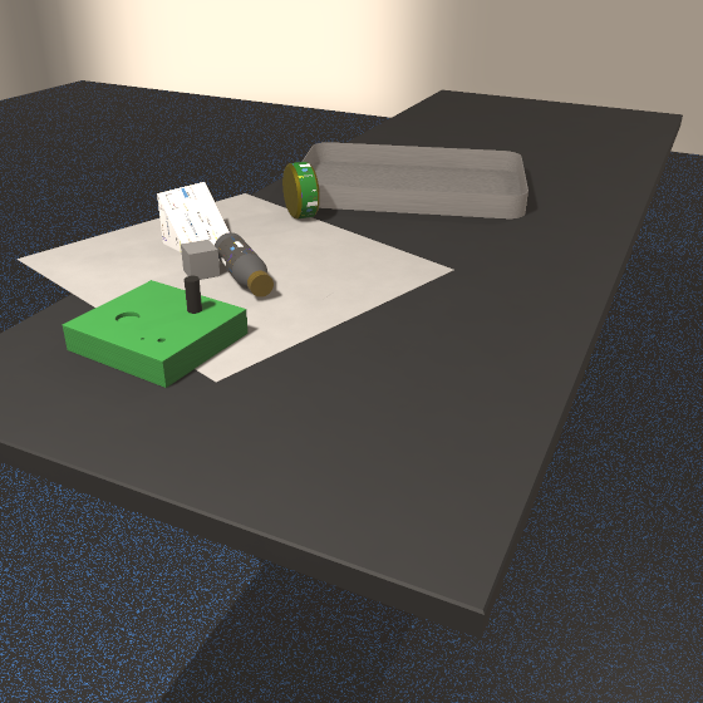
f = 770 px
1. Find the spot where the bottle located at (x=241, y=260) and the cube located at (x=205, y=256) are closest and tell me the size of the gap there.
About 5 mm
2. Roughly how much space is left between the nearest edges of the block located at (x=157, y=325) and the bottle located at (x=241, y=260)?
About 62 mm
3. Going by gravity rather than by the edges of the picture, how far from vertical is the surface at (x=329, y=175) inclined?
About 90 deg
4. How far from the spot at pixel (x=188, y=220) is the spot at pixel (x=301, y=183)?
About 179 mm
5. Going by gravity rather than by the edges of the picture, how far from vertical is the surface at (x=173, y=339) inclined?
About 90 deg
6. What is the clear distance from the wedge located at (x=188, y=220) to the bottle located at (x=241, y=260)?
About 54 mm
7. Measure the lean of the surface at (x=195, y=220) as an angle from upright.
About 40 deg
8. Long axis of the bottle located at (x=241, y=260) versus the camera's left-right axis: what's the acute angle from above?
About 65 deg
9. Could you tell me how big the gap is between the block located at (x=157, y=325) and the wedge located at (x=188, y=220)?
About 150 mm
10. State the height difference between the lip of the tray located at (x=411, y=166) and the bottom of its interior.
About 36 mm
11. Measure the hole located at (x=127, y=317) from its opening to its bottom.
About 5 mm
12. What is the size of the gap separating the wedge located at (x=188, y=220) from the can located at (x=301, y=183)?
About 114 mm
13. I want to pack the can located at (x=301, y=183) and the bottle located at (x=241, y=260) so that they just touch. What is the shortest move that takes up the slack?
About 146 mm
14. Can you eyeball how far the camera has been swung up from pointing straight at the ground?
About 60 deg
